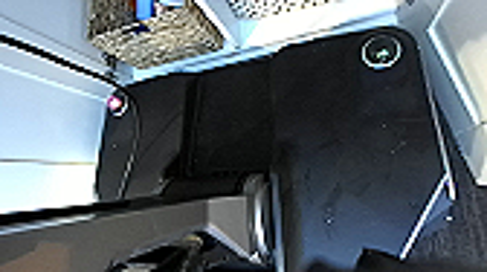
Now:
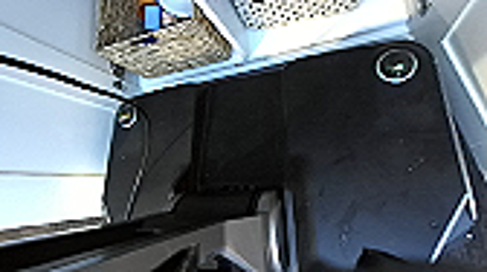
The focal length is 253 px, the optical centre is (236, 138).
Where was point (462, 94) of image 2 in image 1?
[447, 83]
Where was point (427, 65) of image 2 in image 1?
[410, 50]
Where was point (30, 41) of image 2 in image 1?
[19, 29]
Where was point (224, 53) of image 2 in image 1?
[216, 43]
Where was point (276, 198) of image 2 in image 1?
[262, 181]
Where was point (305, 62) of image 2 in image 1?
[293, 50]
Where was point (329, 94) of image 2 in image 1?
[316, 80]
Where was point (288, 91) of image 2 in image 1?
[276, 78]
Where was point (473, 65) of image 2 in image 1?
[458, 54]
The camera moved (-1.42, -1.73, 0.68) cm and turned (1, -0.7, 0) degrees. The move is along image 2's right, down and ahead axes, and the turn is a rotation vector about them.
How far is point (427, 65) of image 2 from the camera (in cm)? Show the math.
Same point in image 1: (410, 50)
Lens distortion: small
Without the rotation = (410, 50) rotated by (-1, 0.7, 0) degrees = (414, 54)
Parallax in x = 414 - 427 = -13 px
Pixels from centre = 414 - 236 = 178 px
Depth = (focal length × move right - pixels from centre × move ahead) / parallax = (253 × (-1.42) - 178 × 0.68) / (-13) = (-359.26 - 121.04) / (-13) = -480.3 / (-13) = 36.9 cm
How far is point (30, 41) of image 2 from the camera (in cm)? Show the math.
Same point in image 1: (19, 29)
Lens distortion: small
Without the rotation = (19, 29) rotated by (-1, 0.7, 0) degrees = (26, 35)
Parallax in y = 35 - 41 = -6 px, too small to triangulate
Estimated depth ≈ 56.1 cm
